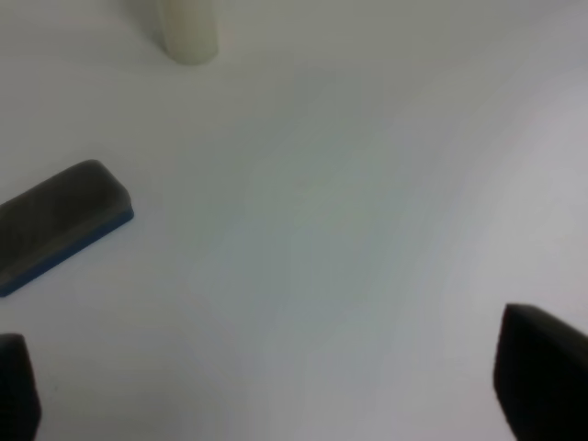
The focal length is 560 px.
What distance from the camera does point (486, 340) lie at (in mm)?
267
